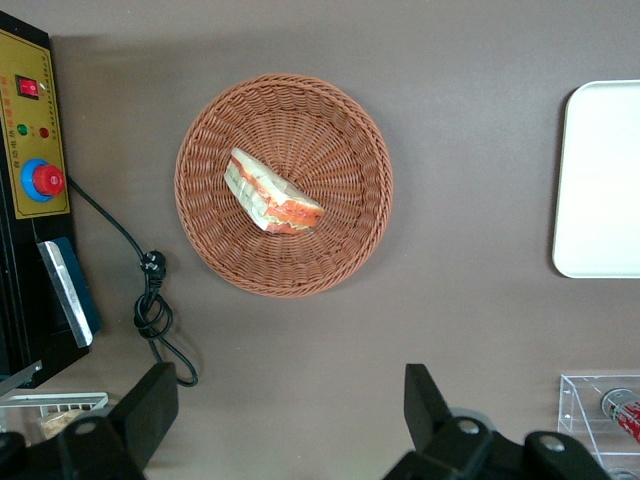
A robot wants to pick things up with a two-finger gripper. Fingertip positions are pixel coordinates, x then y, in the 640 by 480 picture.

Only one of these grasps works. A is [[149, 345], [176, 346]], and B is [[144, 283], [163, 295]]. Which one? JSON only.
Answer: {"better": "B", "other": "slips"}

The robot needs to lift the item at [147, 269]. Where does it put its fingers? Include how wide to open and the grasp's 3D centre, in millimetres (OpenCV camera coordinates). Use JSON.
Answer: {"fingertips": [[132, 298], [165, 301]], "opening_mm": 54, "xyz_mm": [-273, 86, 607]}

